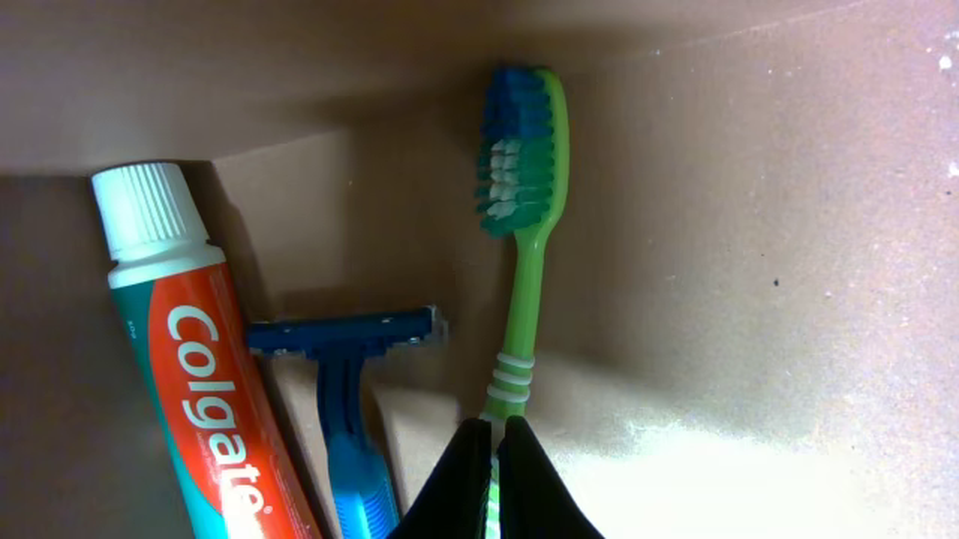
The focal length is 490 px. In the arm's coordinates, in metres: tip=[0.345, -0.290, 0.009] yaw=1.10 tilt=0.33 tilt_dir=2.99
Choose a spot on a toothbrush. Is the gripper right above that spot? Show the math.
Toothbrush: pixel (525, 151)
Going straight down, the gripper lands at: (486, 408)
Gap right in the image ≈ 0.008 m
Gap up in the image ≈ 0.056 m
Image right, in the arm's axes = (cos(yaw), sin(yaw)) = (cos(1.10), sin(1.10)) = (0.454, 0.891)
Image up, in the arm's axes = (-sin(yaw), cos(yaw)) = (-0.891, 0.454)
Move = gap right · image right + gap up · image up = 0.008 · (0.454, 0.891) + 0.056 · (-0.891, 0.454) = (-0.046, 0.033) m
Goal = tip + move = (0.345, -0.290) + (-0.046, 0.033) = (0.299, -0.257) m
Length of the move = √((-0.046)² + 0.033²) = 0.057 m
Lined up (within 0.02 m)? 0.057 ≥ 0.02, so no
